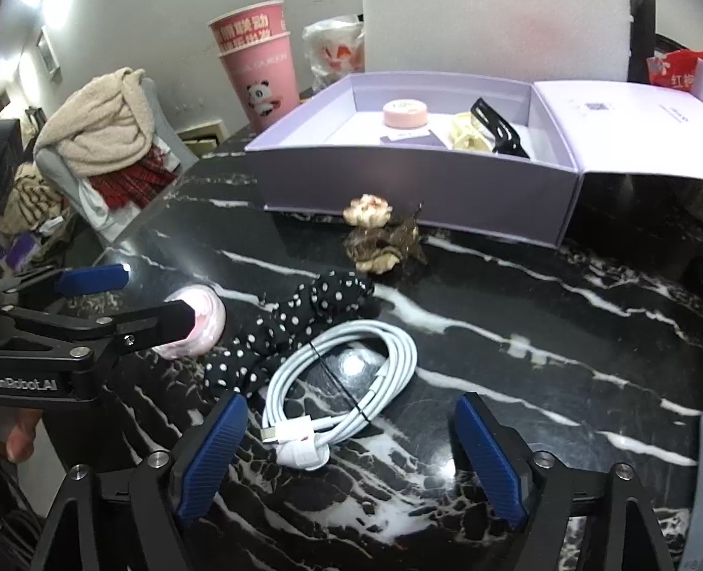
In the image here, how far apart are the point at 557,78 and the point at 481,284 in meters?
0.296

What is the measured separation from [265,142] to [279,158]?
3.9cm

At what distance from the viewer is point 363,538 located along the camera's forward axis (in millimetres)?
93

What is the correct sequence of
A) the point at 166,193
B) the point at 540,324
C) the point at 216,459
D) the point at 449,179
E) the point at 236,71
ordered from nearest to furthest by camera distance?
the point at 216,459 < the point at 540,324 < the point at 449,179 < the point at 236,71 < the point at 166,193

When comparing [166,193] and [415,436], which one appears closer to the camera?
[415,436]

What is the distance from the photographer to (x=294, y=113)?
9.75 inches

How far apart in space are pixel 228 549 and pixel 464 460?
0.371 feet

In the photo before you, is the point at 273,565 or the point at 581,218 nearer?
the point at 273,565

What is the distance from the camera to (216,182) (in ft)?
1.025

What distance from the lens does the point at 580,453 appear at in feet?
0.312

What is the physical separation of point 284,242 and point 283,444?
14.2 centimetres

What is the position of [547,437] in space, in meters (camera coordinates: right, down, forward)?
(0.086, 0.065, 0.105)

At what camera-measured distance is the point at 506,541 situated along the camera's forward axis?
0.262 feet

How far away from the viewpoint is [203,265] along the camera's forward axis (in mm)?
218

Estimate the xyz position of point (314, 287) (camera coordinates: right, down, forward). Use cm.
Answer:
(-1.8, 0.1, 14.8)

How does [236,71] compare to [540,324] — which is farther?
[236,71]

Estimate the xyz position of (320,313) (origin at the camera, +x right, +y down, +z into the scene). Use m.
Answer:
(-0.015, 0.013, 0.148)

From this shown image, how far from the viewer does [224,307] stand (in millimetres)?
186

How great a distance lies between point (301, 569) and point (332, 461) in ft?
0.172

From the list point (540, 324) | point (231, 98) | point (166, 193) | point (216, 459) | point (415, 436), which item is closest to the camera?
point (216, 459)

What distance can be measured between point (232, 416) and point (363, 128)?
320mm

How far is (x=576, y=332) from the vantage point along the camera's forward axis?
0.132 metres

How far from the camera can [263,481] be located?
0.114 metres
